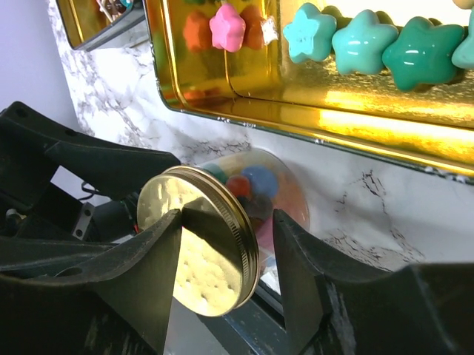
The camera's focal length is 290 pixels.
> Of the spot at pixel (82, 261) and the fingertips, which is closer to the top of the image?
the fingertips
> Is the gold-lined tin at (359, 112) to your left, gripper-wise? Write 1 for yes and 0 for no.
0
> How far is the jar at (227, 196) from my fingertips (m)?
about 0.016 metres
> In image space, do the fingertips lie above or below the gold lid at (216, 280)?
above
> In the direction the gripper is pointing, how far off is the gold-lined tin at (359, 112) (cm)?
about 2.5 centimetres
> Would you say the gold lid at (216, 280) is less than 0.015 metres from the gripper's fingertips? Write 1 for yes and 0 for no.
0
